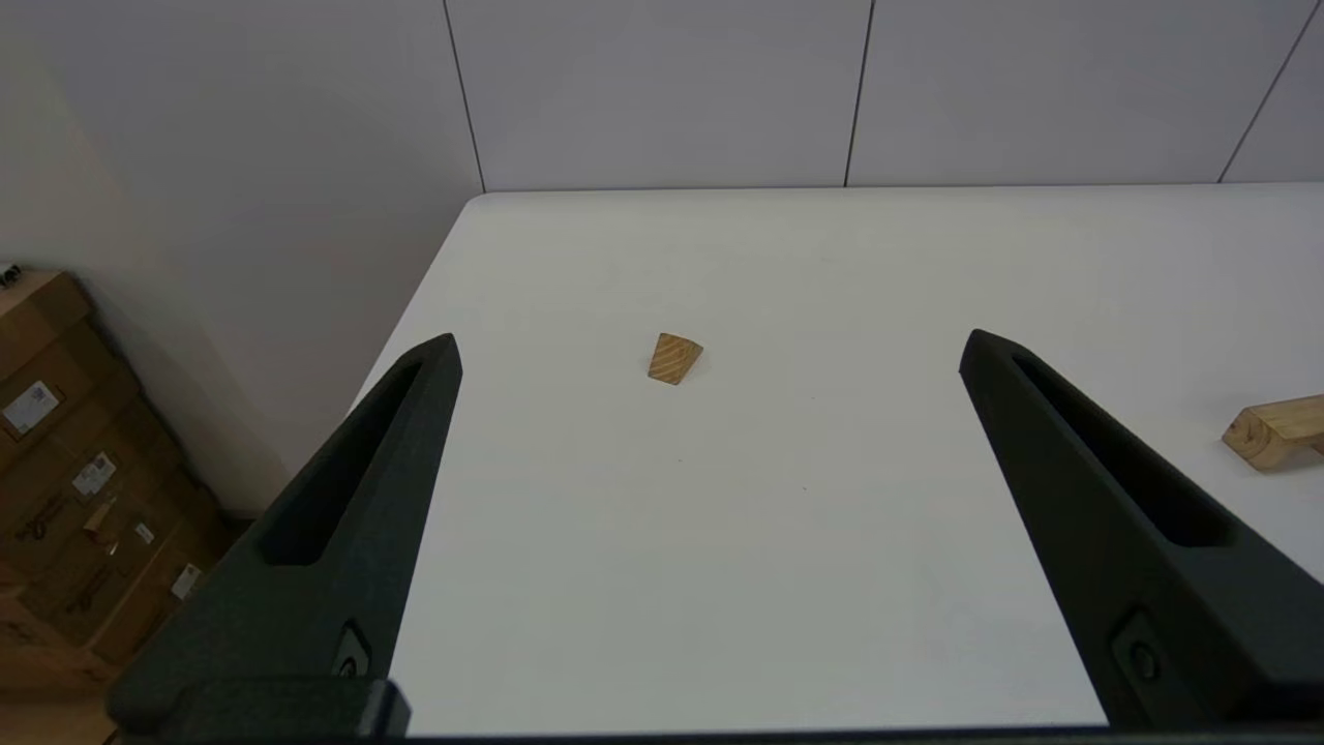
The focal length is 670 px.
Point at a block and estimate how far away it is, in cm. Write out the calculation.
Location: (1275, 427)
Edges: (1271, 404), (1280, 463)
Apparent span = sqrt((1280 - 1271)**2 + (463 - 404)**2) = 60 px
Actual span ~ 3.6 cm
Distance from the camera = focal length * actual span / apparent span = 670 * 3.6 / 60 = 40.2 cm
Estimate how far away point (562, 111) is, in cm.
68.2
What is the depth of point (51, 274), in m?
0.878
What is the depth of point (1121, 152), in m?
0.702
